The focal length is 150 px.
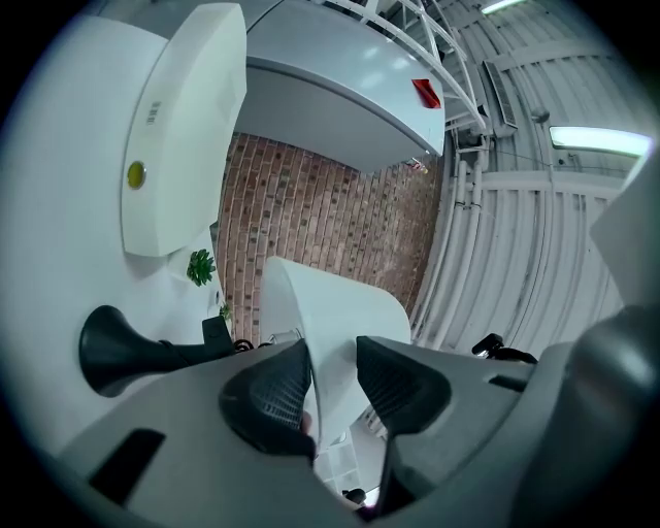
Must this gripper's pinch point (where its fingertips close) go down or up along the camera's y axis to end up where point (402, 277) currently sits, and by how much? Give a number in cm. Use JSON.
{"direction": "down", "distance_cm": 10.3}

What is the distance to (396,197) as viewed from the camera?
4.109ft

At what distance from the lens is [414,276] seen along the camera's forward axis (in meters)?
1.591

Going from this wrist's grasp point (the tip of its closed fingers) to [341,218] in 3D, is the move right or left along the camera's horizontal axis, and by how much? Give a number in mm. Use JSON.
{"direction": "right", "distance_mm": 59}

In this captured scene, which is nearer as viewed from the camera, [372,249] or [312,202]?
[312,202]

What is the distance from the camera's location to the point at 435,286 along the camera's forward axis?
1481mm

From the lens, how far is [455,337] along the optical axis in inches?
58.97

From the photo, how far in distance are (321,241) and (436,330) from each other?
1.556m

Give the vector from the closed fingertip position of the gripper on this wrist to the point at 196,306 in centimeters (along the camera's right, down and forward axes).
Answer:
(-38.5, 6.9, 23.3)

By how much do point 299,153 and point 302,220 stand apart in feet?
1.456

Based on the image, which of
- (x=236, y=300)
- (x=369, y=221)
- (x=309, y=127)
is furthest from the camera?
(x=369, y=221)

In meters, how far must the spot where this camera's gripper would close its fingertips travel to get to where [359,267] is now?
1.164

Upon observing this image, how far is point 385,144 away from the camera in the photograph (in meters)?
0.616

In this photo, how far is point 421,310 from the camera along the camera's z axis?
1.590m

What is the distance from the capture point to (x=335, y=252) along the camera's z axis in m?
1.138

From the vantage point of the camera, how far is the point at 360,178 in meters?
1.081

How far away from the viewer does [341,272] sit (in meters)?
1.201

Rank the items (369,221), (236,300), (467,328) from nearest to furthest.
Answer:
(236,300) < (369,221) < (467,328)

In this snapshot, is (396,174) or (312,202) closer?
(312,202)

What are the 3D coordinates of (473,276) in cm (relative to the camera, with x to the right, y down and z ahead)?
(162.3, 16.4, 142.9)

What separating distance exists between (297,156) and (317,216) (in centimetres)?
41.5

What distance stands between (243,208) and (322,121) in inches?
25.06

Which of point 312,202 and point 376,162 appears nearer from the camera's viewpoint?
point 376,162

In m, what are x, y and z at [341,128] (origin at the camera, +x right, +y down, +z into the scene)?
(0.041, -0.597, 0.565)

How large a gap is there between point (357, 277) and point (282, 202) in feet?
2.644

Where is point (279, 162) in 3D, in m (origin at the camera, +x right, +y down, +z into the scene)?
(-0.326, -0.623, 0.844)

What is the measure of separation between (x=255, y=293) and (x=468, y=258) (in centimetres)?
183.3
